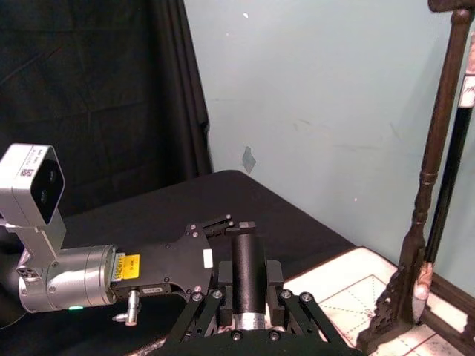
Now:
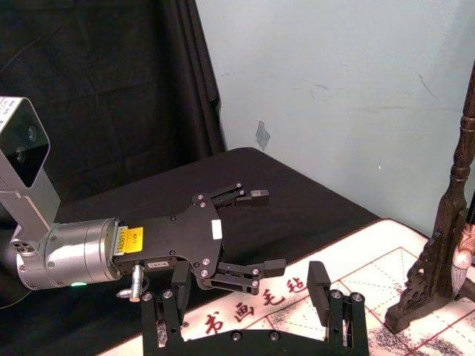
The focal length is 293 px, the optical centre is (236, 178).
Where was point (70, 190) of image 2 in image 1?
hidden
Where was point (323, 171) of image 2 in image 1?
[305, 199]
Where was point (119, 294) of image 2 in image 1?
[115, 318]
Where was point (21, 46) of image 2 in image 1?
[17, 64]
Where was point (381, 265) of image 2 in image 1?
[354, 292]
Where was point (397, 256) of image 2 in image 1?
[369, 283]
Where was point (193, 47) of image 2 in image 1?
[185, 72]
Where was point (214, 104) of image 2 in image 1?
[203, 126]
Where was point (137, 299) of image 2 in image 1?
[133, 323]
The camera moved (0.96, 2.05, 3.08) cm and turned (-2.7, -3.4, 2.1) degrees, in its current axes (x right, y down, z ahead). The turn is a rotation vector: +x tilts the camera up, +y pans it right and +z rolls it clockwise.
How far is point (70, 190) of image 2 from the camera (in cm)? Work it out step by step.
In image 1: hidden, so can't triangulate
Depth by eye ~ 76.8 cm
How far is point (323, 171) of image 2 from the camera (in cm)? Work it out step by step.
In image 1: (305, 199)
Lens distortion: small
Without the rotation = (305, 199) rotated by (2.7, 3.4, -2.1) degrees = (324, 182)
Disparity in y = 182 - 171 = 11 px
Pixels from centre = 182 - 178 = 4 px
Depth = (focal length * move down - pixels from centre * move ahead) / disparity = (293 * 2.05 - 4 * 3.08) / 11 = (600.65 - 12.32) / 11 = 588.33 / 11 = 53.5 cm
